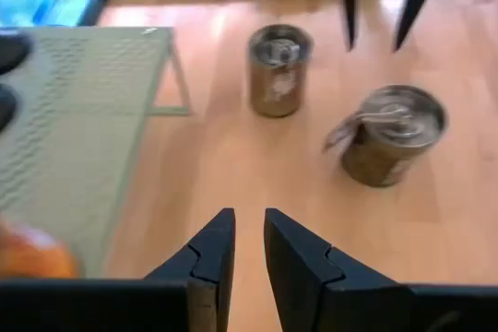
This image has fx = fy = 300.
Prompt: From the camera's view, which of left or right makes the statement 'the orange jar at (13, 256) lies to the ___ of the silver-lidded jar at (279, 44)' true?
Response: left

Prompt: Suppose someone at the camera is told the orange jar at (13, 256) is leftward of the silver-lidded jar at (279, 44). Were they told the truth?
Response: yes

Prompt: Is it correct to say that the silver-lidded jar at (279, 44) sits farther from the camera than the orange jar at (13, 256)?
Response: yes

